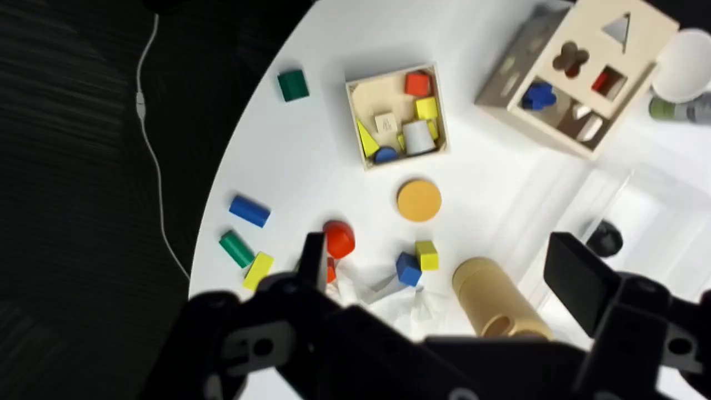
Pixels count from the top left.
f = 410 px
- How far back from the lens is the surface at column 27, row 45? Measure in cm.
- 132.4 centimeters
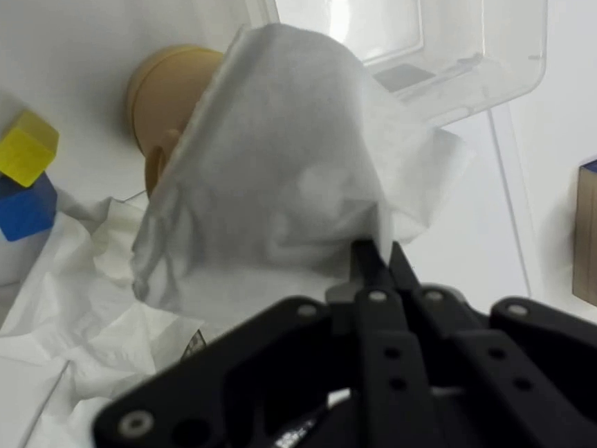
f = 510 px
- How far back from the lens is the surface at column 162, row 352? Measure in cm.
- 42.7 centimeters
